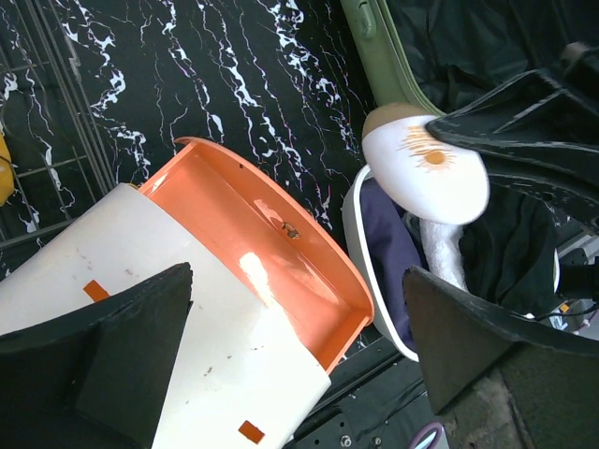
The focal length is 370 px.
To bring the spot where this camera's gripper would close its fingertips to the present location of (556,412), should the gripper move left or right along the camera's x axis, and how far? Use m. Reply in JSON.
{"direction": "right", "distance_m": 0.046}

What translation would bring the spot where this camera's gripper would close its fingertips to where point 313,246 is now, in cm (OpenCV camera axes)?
(1.1, -0.6, 11.2)

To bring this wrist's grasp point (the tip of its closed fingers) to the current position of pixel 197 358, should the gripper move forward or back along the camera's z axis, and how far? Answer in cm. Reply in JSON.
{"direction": "forward", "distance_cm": 4.4}

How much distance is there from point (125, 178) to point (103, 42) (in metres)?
0.17

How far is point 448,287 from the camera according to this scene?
4.55 inches

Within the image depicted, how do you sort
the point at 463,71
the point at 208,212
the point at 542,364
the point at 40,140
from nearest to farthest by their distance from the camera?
the point at 542,364, the point at 208,212, the point at 40,140, the point at 463,71

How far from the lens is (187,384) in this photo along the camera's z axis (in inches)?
7.49

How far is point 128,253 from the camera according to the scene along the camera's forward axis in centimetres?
20.1

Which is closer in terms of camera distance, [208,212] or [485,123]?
[485,123]

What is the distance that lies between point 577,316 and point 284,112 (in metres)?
0.68

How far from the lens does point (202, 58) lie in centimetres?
48.6

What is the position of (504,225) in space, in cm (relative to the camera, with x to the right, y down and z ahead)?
(27.2, -0.3, 48.2)

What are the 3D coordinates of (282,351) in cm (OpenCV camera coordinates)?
(-1.1, 7.2, 21.4)

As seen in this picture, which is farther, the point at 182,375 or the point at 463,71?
the point at 463,71

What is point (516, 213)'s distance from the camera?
0.49 meters

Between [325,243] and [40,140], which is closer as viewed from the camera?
[325,243]

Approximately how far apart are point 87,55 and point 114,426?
47.4 centimetres

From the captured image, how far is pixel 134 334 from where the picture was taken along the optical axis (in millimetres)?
99

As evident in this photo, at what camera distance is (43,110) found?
0.40m

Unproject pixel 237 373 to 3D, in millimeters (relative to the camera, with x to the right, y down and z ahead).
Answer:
(-35, 81, 202)

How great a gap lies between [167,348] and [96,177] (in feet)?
1.15

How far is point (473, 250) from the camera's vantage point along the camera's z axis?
1.488ft

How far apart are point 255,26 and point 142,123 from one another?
0.22m

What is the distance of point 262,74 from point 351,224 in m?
0.25

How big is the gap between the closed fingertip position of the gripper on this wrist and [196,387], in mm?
94

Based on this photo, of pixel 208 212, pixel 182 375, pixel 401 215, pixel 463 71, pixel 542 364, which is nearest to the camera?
pixel 542 364

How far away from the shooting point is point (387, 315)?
447 millimetres
